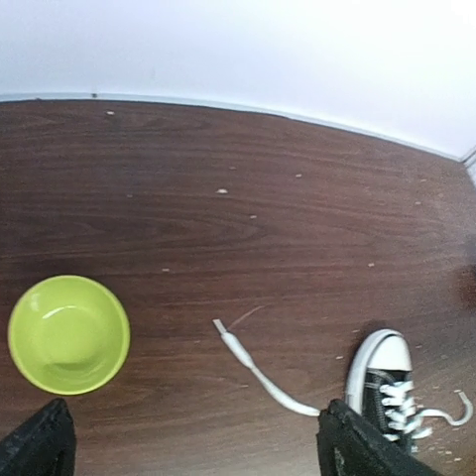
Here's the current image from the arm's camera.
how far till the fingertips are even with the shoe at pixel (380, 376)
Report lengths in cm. 18.9 cm
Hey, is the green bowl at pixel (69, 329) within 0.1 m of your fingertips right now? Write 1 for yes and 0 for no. 0
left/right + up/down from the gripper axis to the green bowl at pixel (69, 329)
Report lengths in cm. 13.3 cm left, 12.5 cm down
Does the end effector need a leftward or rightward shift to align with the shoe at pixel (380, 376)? right
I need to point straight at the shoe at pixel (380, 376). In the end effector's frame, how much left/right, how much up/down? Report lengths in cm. 22.5 cm right, 19.8 cm down
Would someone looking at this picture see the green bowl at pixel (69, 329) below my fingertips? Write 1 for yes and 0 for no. 0
